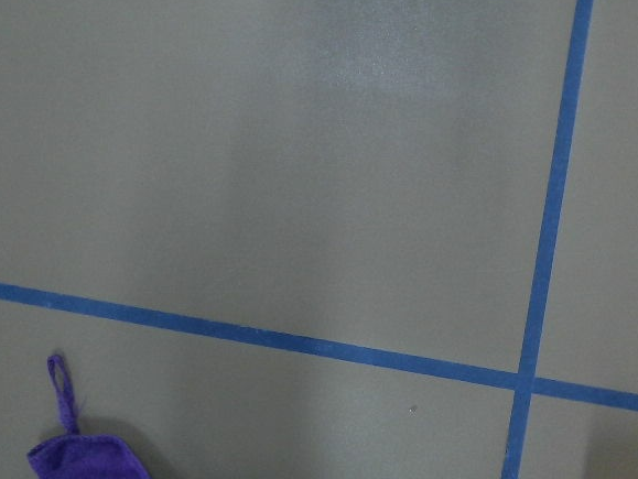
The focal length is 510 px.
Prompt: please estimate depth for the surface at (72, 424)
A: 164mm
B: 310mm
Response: B

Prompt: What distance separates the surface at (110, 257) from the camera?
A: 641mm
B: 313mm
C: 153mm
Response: B

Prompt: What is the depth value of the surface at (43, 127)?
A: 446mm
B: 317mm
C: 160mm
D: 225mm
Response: B

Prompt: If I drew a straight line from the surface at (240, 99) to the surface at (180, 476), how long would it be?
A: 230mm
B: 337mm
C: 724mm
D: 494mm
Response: A

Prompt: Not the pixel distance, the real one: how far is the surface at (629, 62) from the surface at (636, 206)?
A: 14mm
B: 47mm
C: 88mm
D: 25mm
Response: C

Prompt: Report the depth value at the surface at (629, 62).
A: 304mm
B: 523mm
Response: A

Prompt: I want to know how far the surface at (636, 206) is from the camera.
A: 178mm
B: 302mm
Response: B

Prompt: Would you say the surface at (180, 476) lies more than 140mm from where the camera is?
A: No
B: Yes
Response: B

